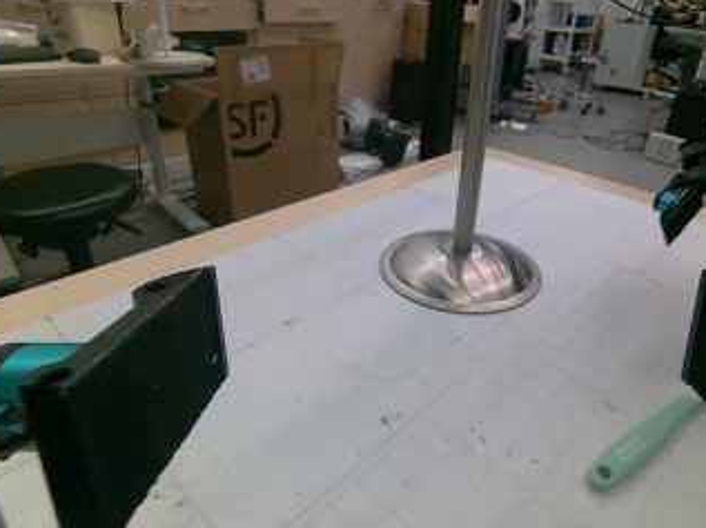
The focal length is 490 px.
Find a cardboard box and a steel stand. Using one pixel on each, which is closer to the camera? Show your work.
Cardboard box: at (257, 128), depth ~ 168.9 cm
Steel stand: at (462, 268), depth ~ 44.8 cm
Compare the depths: 44.8 < 168.9
Answer: steel stand
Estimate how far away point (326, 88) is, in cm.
184.6
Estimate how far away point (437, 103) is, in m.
1.808
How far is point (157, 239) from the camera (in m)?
1.735
